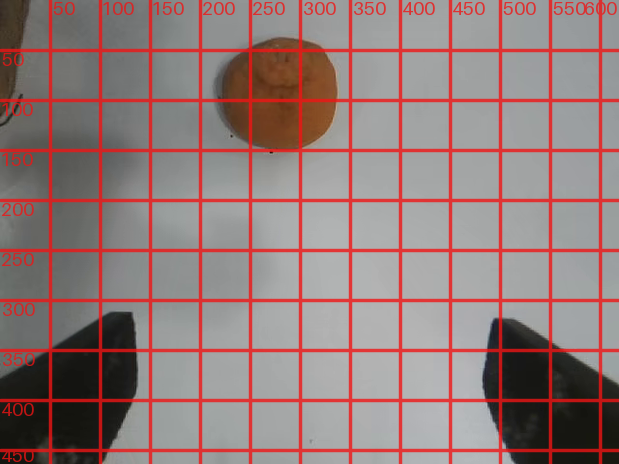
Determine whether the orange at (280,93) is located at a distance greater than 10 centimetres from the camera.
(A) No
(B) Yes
B
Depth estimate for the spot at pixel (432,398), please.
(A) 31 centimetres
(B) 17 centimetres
A
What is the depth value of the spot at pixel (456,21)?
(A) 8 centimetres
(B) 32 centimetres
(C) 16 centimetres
B
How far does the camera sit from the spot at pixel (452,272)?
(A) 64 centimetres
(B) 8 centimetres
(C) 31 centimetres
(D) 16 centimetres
C
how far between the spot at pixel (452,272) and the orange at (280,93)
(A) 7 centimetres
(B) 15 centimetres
B
